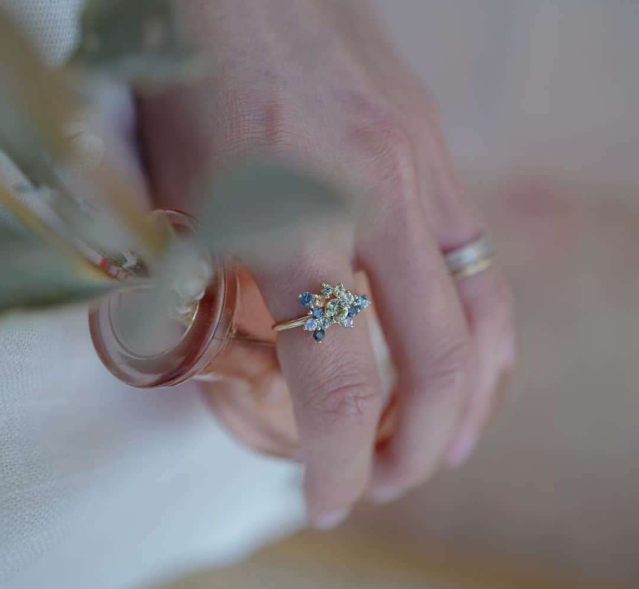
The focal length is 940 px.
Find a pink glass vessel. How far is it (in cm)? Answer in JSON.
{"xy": [209, 352], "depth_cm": 17.9}
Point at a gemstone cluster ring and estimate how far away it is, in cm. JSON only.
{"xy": [326, 310], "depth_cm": 18.6}
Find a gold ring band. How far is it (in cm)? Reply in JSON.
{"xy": [471, 258], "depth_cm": 24.0}
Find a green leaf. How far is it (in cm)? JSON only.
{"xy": [268, 206], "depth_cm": 13.0}
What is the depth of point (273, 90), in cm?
20.5
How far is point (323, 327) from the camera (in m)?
0.187
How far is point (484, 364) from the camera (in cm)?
25.1
